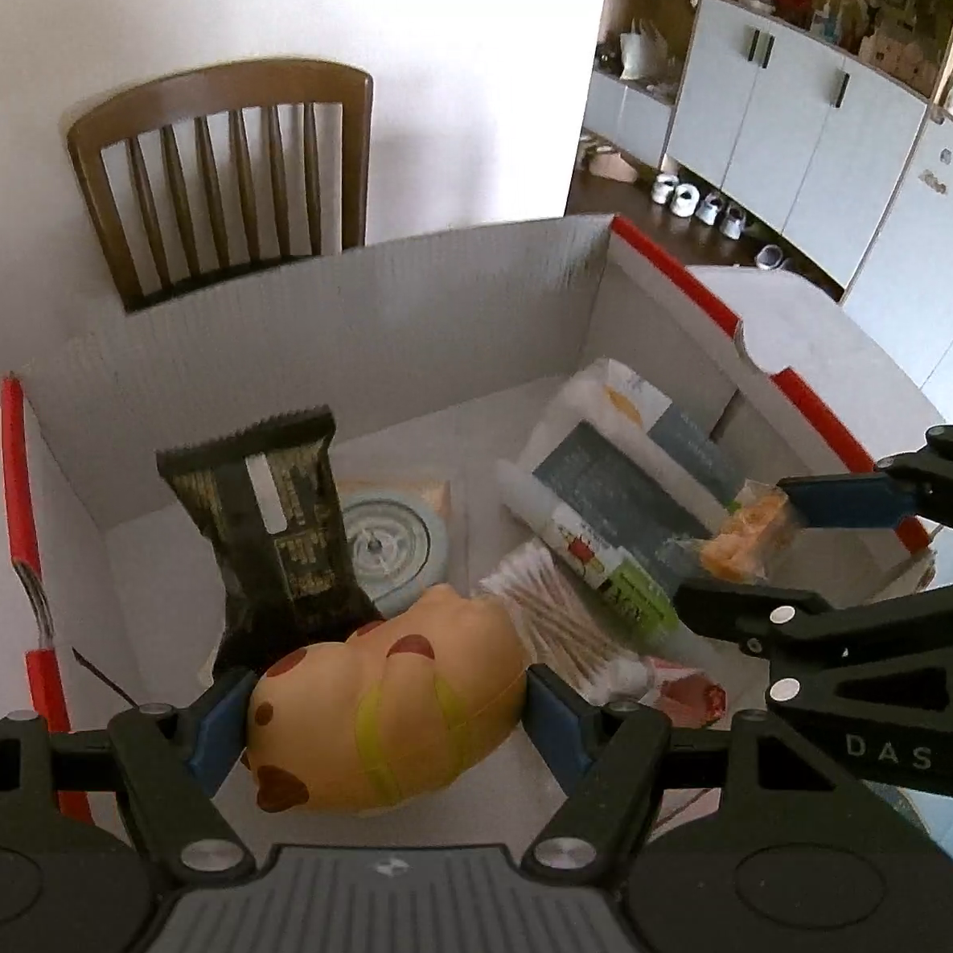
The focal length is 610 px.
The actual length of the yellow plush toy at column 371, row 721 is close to 7 cm.
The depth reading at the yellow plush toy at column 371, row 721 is 13 cm.
